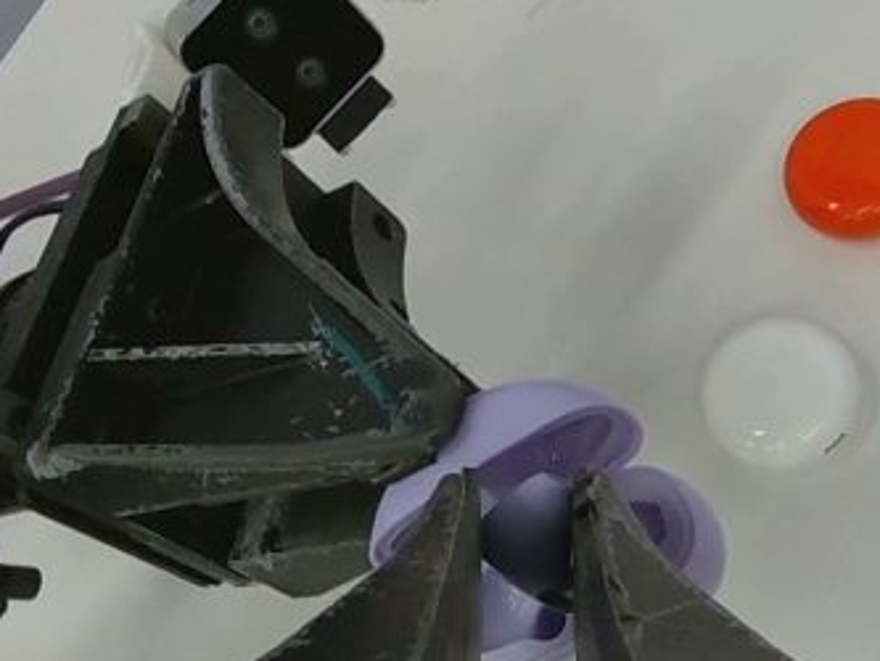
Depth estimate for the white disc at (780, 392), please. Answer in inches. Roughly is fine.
13 in
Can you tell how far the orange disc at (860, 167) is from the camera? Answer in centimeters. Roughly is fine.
33 cm
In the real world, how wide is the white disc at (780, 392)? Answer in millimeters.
51 mm
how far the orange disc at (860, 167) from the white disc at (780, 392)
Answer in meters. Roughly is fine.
0.08 m
